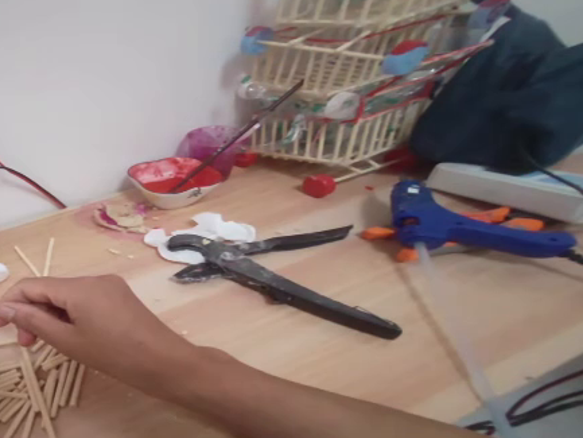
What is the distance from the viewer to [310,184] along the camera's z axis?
554 mm

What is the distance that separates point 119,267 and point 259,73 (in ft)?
1.041

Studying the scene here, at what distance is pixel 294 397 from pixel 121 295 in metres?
0.111

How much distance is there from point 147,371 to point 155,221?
11.05 inches

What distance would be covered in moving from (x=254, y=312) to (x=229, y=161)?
27.8 cm

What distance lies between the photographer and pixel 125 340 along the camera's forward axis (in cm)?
22.1

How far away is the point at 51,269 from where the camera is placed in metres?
0.365

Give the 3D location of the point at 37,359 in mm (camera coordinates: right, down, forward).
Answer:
(-163, 137, 271)

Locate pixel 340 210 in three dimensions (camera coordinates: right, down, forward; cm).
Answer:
(4.5, -1.2, 55.5)

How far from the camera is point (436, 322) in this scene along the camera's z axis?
0.418 m

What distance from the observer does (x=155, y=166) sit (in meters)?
0.520

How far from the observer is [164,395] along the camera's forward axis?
22.7 centimetres

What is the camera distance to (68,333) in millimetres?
222

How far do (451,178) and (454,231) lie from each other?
13.1 cm

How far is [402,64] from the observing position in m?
0.454

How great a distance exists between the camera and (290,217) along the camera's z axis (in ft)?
1.714

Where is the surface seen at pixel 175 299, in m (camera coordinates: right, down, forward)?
(-0.084, 0.090, 0.375)
